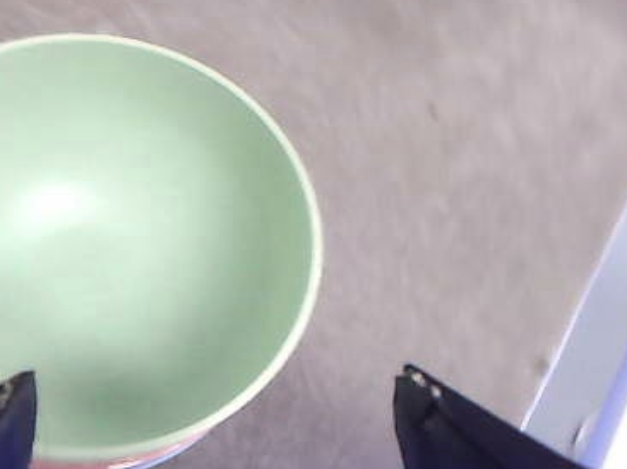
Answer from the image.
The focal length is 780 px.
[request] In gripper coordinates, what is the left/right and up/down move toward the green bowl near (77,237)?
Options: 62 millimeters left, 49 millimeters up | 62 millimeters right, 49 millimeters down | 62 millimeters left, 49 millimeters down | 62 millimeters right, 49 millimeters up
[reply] 62 millimeters left, 49 millimeters down
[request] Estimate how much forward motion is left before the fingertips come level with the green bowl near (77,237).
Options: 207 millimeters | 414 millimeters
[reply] 207 millimeters
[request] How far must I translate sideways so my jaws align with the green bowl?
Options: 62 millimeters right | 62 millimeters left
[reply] 62 millimeters left
